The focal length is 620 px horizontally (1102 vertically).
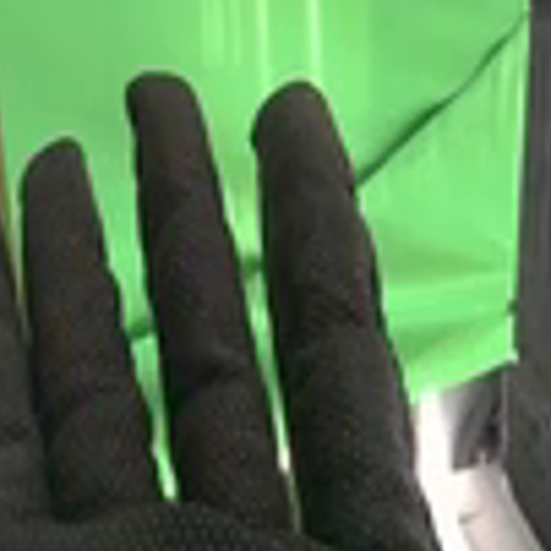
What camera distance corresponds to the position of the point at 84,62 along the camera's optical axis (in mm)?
1306

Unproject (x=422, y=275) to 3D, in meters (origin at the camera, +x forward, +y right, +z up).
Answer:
(1.527, 0.337, 0.002)

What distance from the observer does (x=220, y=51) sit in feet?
4.511

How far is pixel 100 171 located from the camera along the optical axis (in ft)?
4.490

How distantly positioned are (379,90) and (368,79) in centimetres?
2.9

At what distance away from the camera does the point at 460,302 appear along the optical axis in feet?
5.111

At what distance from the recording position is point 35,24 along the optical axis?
1262mm

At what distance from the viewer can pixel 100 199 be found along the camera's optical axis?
138.3 centimetres

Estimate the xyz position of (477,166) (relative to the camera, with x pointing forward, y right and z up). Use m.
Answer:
(1.521, 0.459, 0.145)

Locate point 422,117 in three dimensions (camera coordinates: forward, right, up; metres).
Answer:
(1.479, 0.329, 0.206)

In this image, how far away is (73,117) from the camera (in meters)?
1.326

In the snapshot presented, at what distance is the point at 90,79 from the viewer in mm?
1318

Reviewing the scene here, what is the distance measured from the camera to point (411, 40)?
4.760 feet
